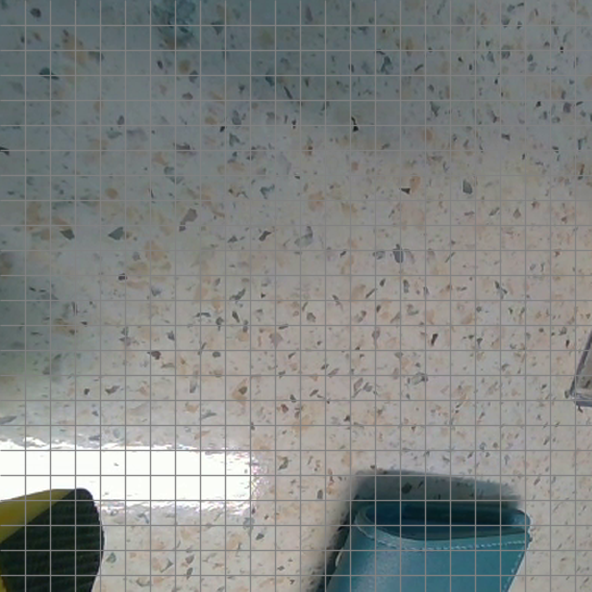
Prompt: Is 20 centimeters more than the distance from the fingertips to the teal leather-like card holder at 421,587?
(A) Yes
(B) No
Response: (A)

